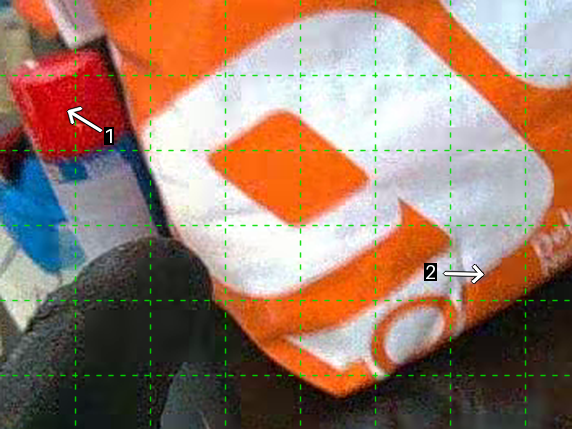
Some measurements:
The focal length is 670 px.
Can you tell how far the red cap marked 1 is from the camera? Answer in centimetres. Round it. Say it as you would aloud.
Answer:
forty centimetres
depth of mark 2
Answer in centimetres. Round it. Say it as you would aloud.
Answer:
thirty-six centimetres
